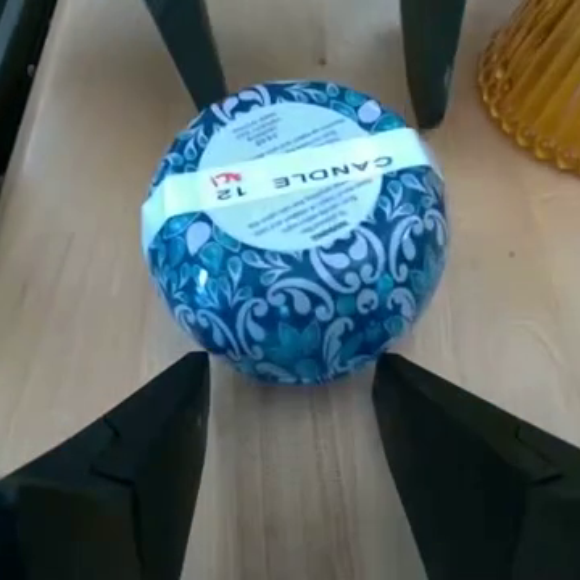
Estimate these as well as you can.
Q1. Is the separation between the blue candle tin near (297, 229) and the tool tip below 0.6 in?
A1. no

